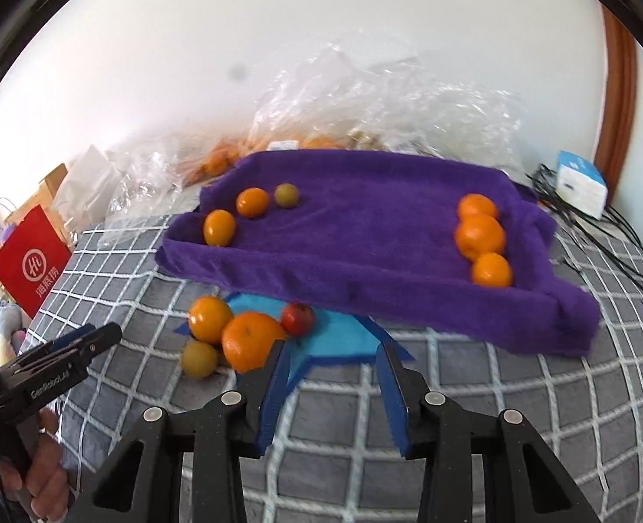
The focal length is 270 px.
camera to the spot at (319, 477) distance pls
104 millimeters.

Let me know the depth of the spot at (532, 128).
330 millimeters.

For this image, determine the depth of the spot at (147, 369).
159 millimeters.

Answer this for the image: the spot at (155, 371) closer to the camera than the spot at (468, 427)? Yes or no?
No.

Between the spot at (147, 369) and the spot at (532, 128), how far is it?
635 millimeters.

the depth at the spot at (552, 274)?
139 millimeters.

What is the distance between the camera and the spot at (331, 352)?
163 millimeters.

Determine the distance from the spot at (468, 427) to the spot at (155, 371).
196 millimeters.

